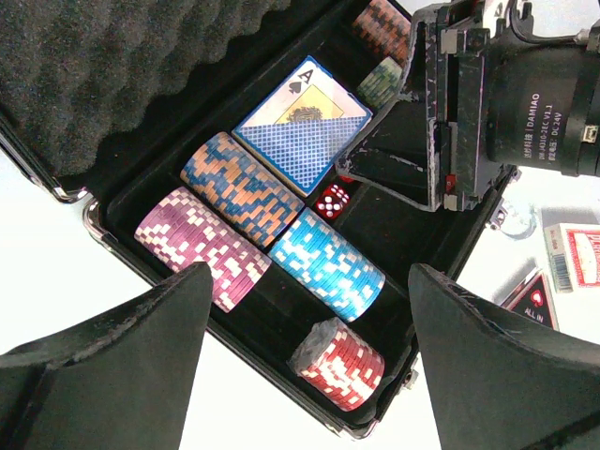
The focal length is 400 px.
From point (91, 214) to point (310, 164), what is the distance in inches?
5.36

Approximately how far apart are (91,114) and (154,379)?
0.15 meters

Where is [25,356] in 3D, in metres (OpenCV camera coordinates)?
(-0.047, 0.022, 0.069)

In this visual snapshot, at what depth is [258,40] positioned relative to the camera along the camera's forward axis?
27.0 cm

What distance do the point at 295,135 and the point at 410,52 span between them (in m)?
0.11

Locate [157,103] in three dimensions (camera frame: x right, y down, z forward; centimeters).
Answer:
(-8.3, -7.0, 23.5)

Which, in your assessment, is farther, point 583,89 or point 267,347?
point 267,347

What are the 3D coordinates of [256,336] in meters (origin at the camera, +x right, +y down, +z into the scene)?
(-0.026, 0.067, 0.242)

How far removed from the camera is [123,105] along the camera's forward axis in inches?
8.53

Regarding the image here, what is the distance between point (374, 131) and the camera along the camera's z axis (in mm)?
235

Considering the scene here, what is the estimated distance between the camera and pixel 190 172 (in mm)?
235

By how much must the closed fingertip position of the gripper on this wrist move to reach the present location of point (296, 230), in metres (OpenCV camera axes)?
(-0.004, -0.015, 0.088)

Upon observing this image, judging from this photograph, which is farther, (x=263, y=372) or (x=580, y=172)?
(x=263, y=372)

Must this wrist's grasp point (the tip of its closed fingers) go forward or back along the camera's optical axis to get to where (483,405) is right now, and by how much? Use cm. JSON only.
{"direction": "back", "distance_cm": 6.6}

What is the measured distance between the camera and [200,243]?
216mm

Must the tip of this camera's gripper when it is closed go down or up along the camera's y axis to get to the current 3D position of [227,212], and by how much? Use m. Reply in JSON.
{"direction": "up", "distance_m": 0.025}

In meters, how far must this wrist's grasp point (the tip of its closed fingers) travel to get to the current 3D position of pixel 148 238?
0.11

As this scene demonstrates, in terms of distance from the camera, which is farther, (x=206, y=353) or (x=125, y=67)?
(x=206, y=353)

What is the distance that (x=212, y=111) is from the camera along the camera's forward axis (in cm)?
24.6

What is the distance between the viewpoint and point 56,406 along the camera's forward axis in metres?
0.06

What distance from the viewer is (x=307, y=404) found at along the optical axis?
0.23 m

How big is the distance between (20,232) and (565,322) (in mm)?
429

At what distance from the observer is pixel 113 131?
0.722 ft

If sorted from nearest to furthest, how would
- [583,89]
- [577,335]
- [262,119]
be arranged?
[583,89], [262,119], [577,335]

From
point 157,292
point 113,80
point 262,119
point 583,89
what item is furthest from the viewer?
point 262,119

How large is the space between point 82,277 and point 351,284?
0.511 feet

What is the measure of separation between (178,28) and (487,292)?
30.2 cm
